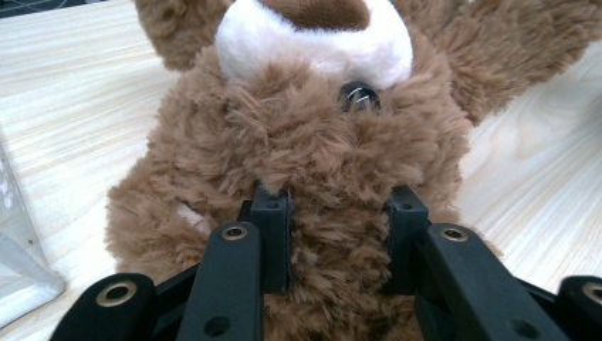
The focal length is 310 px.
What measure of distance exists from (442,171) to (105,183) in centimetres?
17.8

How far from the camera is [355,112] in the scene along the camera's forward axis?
0.086 metres

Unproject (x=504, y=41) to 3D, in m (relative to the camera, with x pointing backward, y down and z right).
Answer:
(-0.129, -0.054, 0.086)

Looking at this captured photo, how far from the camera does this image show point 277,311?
88mm

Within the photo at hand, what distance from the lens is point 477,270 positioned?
0.192 ft

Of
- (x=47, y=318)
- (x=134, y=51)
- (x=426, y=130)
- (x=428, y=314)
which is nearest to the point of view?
(x=428, y=314)

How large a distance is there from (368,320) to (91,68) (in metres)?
0.272

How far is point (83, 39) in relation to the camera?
268 mm

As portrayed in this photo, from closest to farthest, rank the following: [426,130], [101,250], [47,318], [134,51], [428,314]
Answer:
[428,314]
[426,130]
[47,318]
[101,250]
[134,51]

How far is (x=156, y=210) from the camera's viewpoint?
0.297ft

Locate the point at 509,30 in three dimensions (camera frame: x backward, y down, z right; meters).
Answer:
(-0.127, -0.058, 0.087)

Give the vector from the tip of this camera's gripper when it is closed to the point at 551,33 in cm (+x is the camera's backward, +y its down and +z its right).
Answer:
(-1.7, -6.6, 9.7)

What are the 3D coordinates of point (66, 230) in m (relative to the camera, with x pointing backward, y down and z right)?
(-0.159, 0.031, -0.122)

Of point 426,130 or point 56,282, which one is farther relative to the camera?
point 56,282

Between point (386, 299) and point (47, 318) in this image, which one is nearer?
point (386, 299)

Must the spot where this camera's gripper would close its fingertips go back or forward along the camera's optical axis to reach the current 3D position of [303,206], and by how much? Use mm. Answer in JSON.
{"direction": "back", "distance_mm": 27}

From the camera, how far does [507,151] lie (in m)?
0.228

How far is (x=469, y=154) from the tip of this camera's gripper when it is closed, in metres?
0.158

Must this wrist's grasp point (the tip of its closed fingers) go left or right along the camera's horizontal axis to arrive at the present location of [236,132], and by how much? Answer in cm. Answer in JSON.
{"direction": "left", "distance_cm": 2.8}

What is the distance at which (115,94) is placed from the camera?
0.746 feet

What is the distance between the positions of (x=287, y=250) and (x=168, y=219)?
1.46 inches

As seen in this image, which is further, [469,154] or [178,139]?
[469,154]

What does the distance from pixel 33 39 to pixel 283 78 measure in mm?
297

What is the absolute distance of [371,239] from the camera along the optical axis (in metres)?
0.085

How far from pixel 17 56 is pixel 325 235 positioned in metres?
0.302

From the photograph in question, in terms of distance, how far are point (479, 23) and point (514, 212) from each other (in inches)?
4.96

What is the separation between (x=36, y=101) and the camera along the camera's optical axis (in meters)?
0.215
